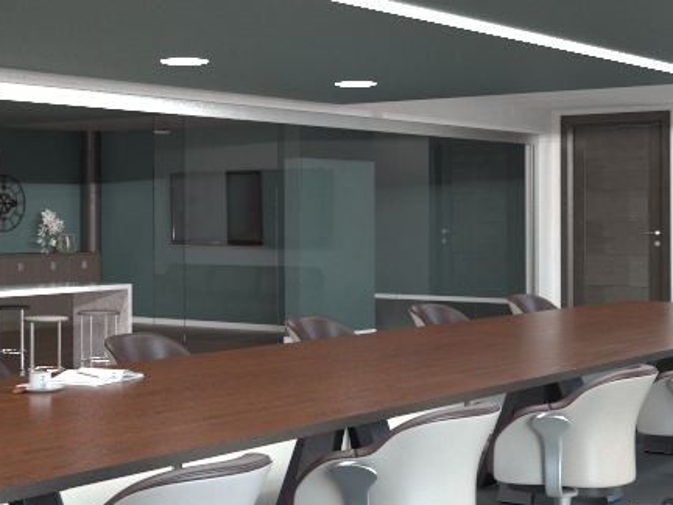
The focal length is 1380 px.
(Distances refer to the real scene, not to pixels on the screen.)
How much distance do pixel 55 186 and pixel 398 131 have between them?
20.3 feet

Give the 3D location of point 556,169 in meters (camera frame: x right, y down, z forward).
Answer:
(2.02, -0.77, 12.85)

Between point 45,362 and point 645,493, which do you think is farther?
point 45,362

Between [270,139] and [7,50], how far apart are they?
3.16 m

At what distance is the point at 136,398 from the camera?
401 centimetres

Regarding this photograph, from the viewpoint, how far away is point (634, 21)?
18.8 ft

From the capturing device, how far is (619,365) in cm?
513

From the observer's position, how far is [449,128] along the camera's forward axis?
1146 cm

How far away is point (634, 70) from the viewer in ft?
25.4

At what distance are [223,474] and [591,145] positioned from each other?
10470 millimetres

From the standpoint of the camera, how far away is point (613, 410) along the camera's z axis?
4.29 meters

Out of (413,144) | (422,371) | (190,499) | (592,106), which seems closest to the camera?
(190,499)

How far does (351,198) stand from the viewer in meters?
10.3

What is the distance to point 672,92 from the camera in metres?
11.0

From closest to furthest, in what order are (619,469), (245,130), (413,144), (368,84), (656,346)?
(619,469)
(656,346)
(368,84)
(245,130)
(413,144)

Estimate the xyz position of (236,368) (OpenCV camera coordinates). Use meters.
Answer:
(-0.35, 0.40, 4.79)

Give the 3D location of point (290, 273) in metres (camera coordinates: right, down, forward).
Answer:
(-0.32, 0.15, 9.70)

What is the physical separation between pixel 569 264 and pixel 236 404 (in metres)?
9.24

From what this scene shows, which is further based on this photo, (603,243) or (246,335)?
(603,243)

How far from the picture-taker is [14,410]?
147 inches

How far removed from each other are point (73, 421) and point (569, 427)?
5.13ft

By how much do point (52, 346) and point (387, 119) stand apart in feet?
14.1

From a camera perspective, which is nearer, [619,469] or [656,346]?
[619,469]
